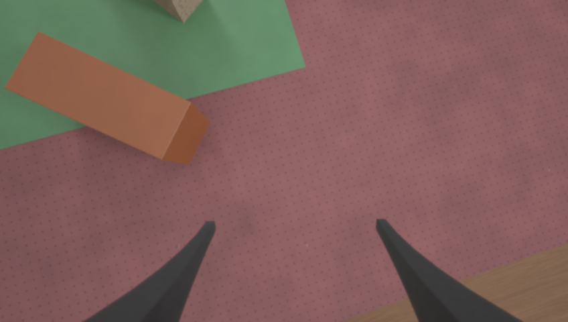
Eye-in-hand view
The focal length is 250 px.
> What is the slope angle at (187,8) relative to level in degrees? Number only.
90
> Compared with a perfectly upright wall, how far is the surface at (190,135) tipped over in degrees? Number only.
0
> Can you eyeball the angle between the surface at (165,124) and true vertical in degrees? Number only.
90
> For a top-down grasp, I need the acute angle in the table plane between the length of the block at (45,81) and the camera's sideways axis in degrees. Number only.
25
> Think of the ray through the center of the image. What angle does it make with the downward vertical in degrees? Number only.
6
